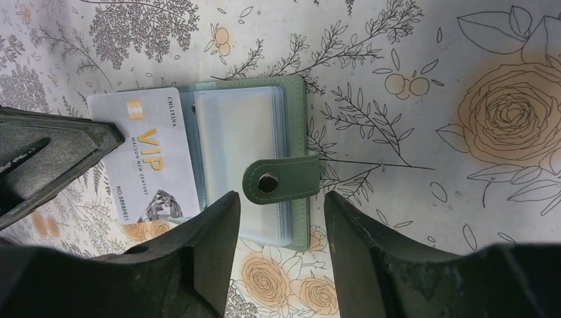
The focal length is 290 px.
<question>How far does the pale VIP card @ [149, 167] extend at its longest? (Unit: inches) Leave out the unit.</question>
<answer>3.3</answer>
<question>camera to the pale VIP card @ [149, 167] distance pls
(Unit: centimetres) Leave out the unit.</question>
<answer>18.4</answer>
